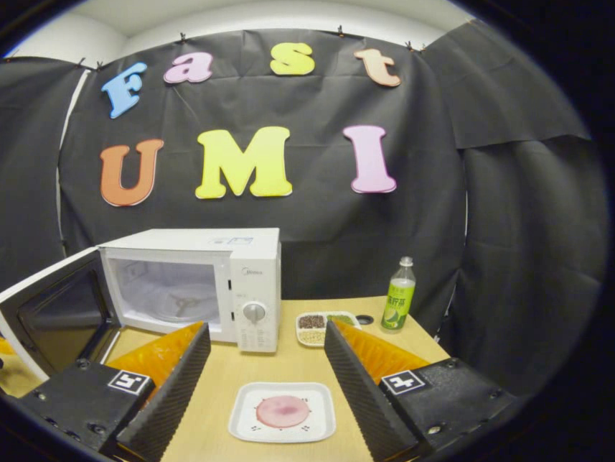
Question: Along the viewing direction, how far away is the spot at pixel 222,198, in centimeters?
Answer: 77.8 cm.

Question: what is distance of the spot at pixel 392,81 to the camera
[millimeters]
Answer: 753 mm.

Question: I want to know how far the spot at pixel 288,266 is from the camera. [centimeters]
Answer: 83.2 cm.

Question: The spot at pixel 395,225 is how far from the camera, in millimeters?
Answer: 832 mm.

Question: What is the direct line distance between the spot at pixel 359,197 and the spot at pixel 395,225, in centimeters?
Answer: 18.6 cm.

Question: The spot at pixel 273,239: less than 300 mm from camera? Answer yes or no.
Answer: No.

